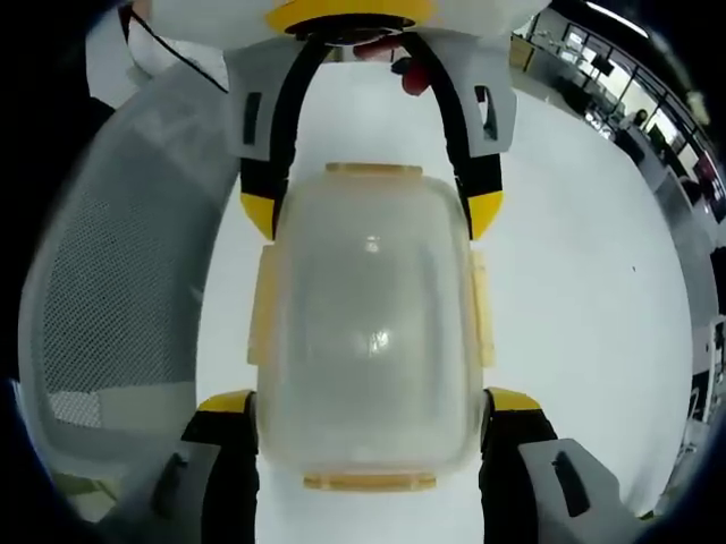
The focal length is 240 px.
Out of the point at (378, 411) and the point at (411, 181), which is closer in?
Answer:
The point at (378, 411).
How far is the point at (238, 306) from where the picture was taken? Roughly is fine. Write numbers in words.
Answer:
Eighteen centimetres.
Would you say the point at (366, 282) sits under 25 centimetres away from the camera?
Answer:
Yes.
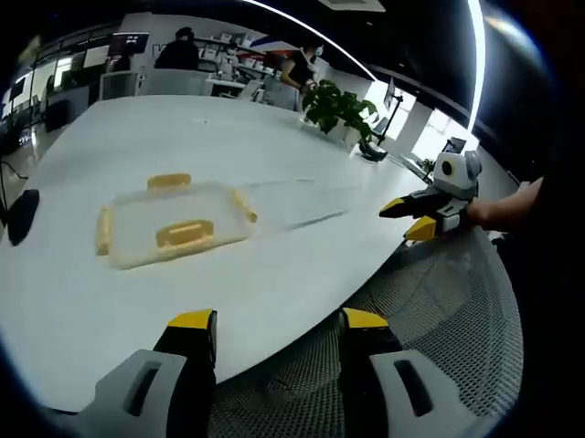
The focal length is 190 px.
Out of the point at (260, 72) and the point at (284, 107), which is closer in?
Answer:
The point at (284, 107).
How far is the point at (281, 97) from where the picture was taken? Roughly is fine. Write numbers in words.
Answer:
One hundred forty-seven centimetres.
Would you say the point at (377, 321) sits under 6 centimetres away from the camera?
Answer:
No.
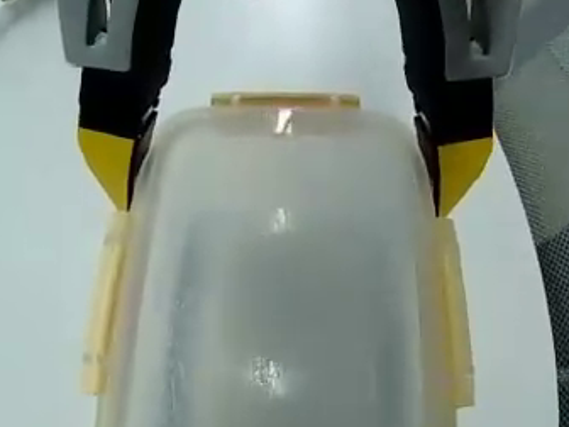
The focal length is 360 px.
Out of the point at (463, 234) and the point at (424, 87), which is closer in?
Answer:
The point at (424, 87).
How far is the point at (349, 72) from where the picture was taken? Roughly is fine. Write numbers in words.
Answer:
Twenty-eight centimetres.
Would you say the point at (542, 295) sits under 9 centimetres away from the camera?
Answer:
No.
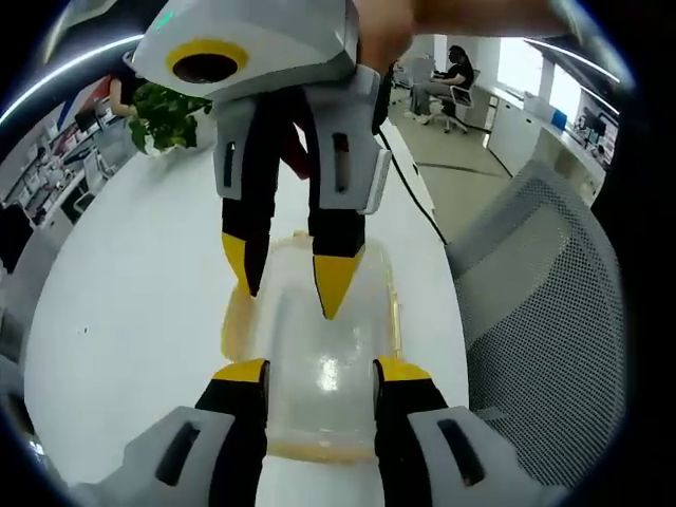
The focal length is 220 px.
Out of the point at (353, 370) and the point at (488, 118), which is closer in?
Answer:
The point at (353, 370).
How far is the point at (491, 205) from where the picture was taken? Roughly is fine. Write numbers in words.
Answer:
Twenty-one centimetres.
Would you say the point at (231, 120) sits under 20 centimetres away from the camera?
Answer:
Yes.
